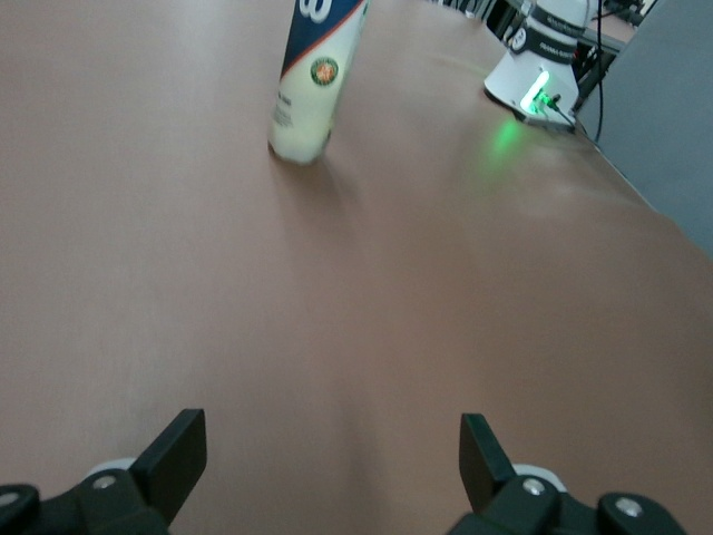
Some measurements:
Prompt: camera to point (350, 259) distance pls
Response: About 43.7cm

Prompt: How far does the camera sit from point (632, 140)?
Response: About 86.0cm

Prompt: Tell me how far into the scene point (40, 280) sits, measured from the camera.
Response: About 31.7cm

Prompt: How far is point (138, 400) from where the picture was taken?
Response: About 28.1cm

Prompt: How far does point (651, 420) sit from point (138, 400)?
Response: About 44.8cm

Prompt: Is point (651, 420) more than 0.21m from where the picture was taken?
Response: Yes

